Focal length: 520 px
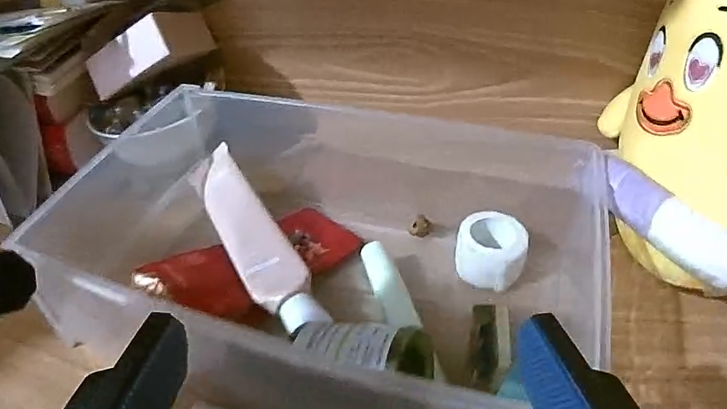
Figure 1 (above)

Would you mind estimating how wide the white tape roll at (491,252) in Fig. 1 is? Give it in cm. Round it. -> The white tape roll at (491,252) in Fig. 1 measures 4 centimetres across.
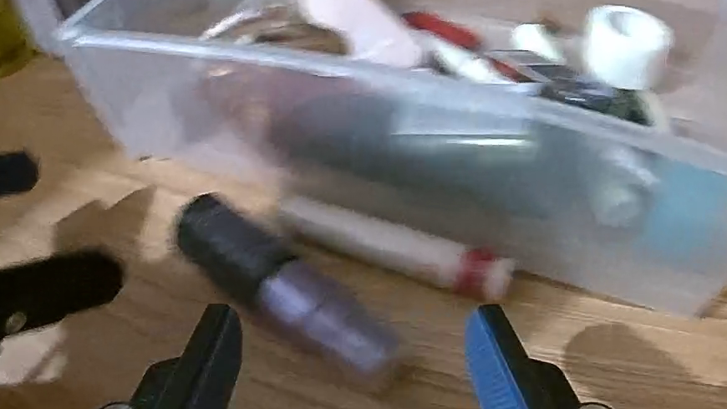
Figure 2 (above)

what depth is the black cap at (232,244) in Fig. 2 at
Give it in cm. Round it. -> The camera sees the black cap at (232,244) in Fig. 2 at a depth of 16 centimetres.
